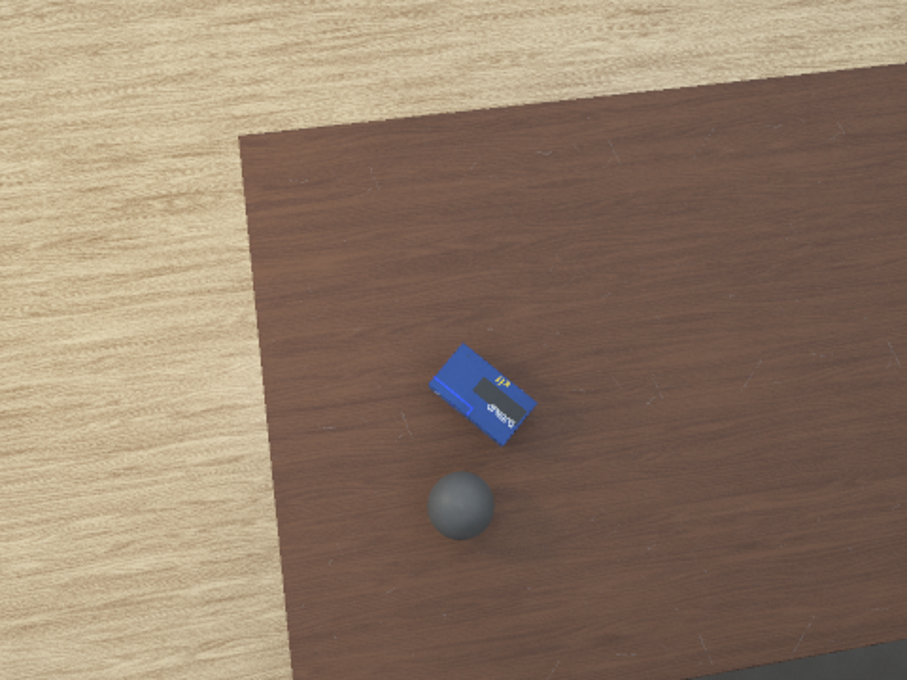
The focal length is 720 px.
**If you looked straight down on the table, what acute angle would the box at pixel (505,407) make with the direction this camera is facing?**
52 deg

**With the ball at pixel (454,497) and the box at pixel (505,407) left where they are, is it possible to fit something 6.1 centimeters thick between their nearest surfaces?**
No

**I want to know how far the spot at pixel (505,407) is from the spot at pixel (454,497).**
10.8 centimeters

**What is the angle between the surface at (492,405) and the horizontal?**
0 deg

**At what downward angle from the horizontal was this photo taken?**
81 deg

